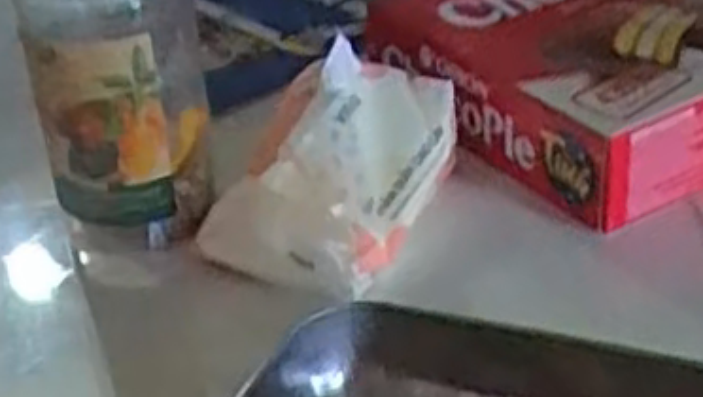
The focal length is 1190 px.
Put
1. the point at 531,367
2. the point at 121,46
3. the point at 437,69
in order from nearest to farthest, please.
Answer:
the point at 531,367 < the point at 121,46 < the point at 437,69

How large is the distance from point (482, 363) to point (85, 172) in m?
0.24

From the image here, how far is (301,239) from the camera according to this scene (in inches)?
21.83

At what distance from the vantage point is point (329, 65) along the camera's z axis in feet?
1.95

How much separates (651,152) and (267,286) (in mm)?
198

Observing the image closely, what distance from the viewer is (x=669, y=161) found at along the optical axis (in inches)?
23.17

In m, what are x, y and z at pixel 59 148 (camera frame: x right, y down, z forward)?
(-0.144, -0.025, 0.590)

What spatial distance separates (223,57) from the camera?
31.09 inches

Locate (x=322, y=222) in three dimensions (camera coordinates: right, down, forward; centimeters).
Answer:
(-1.3, 1.1, 54.6)

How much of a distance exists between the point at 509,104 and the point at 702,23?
0.438ft

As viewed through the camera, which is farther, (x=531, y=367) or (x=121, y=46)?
(x=121, y=46)

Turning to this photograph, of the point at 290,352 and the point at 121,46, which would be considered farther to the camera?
the point at 121,46

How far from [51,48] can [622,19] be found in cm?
32.1

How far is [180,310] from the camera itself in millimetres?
611

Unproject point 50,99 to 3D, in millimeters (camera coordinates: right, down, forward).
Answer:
(-145, -48, 576)

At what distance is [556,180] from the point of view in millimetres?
597

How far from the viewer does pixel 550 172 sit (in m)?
0.60

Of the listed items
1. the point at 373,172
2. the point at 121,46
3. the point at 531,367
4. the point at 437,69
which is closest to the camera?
the point at 531,367

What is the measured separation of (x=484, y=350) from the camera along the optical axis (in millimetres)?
453

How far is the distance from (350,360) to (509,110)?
195mm

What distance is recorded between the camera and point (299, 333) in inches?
18.45

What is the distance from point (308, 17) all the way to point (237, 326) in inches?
12.63

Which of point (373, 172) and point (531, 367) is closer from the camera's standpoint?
point (531, 367)
